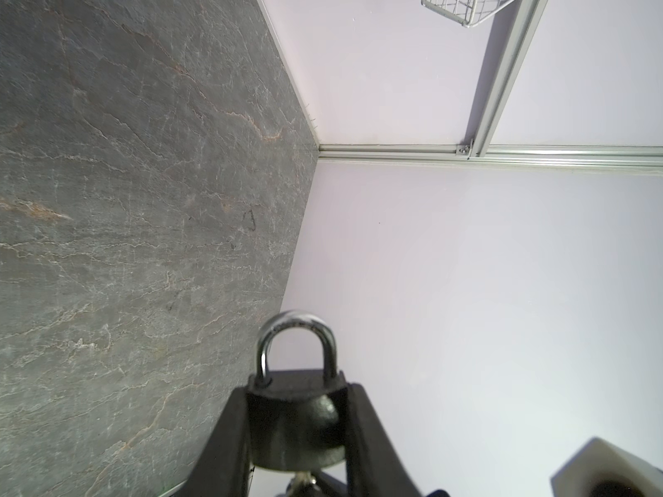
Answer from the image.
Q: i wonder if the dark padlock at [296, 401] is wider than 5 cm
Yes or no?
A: no
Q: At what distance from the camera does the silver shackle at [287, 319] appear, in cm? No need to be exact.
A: around 8 cm
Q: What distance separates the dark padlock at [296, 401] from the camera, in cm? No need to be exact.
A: around 8 cm
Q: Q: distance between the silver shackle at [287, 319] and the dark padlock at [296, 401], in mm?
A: around 21 mm
